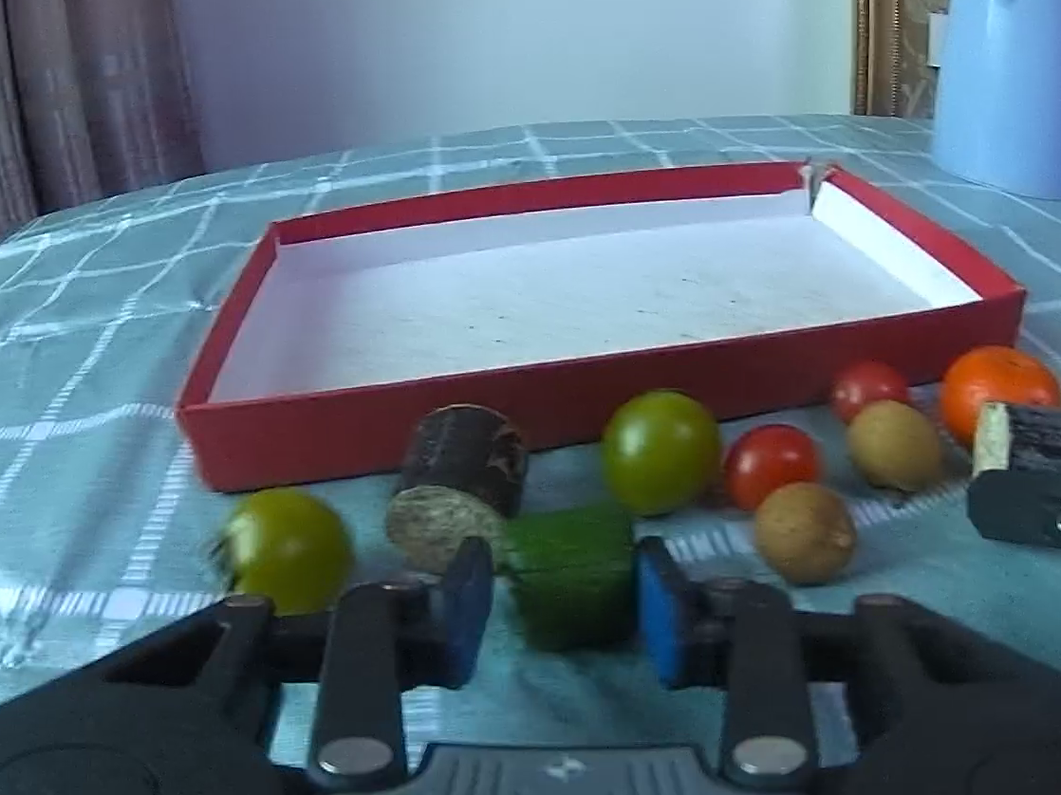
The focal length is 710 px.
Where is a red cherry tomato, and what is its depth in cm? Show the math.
Position in the image: (775, 454)
Opposite edges: (724, 482), (813, 441)
Span in pixels = sqrt((813 - 724)^2 + (482 - 441)^2) = 98 px
Real span ≈ 2.8 cm
Distance from the camera = focal length * real span / span in pixels = 710 * 2.8 / 98 = 20.3 cm
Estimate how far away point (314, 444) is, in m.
0.207
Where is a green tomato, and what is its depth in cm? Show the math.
Position in the image: (660, 446)
Opposite edges: (656, 391), (667, 511)
Span in pixels = sqrt((667 - 656)^2 + (511 - 391)^2) = 121 px
Real span ≈ 3.3 cm
Distance from the camera = focal length * real span / span in pixels = 710 * 3.3 / 121 = 19.4 cm
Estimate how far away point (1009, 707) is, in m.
0.059
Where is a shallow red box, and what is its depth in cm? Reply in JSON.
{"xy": [549, 301], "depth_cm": 32.1}
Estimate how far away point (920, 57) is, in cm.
94.3
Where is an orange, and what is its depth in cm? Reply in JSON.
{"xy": [992, 374], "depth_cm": 20.0}
